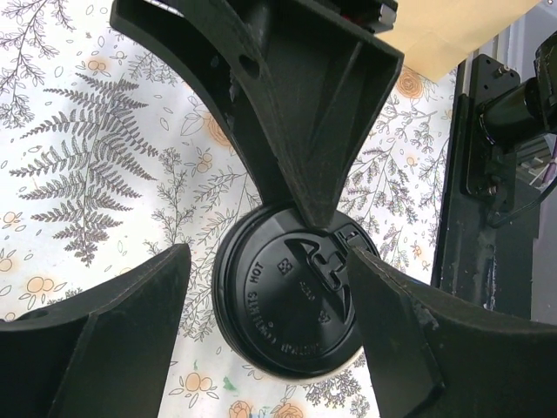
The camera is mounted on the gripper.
In this picture, how far from the camera is the spot at pixel (x=316, y=276) in cm? No need to be exact.
Answer: 16
In this image, which is closer: the spot at pixel (x=418, y=260) or the spot at pixel (x=21, y=84)?
Answer: spot at pixel (x=21, y=84)
what depth is the spot at pixel (x=493, y=298) at
(in cm) No need to be exact.
Answer: 35
What's the spatial distance between the spot at pixel (x=21, y=84) and the spot at pixel (x=316, y=276) in cm? No need to be exact.
Answer: 27
Which of the spot at pixel (x=297, y=364) and the spot at pixel (x=73, y=270) is at the front, depth-wise?
Answer: spot at pixel (x=297, y=364)
